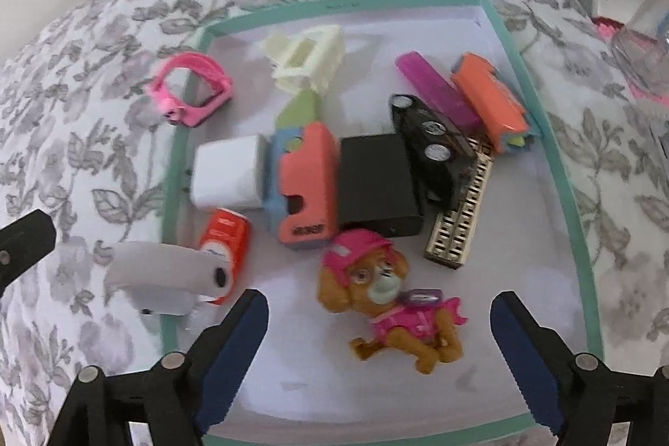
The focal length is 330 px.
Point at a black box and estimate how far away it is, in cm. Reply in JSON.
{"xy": [379, 190], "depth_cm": 16.0}
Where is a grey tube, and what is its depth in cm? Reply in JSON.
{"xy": [166, 270], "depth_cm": 11.7}
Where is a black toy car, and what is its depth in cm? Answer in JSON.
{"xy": [427, 136], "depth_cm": 15.5}
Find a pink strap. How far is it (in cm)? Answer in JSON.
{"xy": [193, 88], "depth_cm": 20.0}
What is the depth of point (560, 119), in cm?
20.8
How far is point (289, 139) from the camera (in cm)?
18.3
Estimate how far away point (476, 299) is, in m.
0.168
